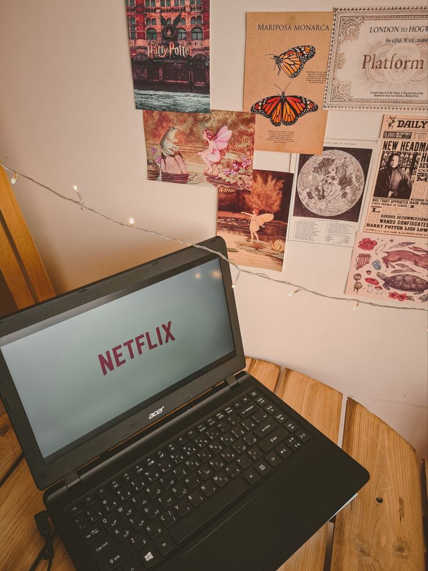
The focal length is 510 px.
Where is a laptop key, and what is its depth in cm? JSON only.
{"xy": [207, 510], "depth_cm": 50.7}
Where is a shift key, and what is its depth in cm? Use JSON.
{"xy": [114, 557], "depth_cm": 47.2}
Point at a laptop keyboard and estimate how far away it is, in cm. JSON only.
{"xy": [184, 485], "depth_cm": 52.4}
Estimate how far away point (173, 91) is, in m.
0.565
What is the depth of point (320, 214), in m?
0.586
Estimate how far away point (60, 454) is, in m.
0.523
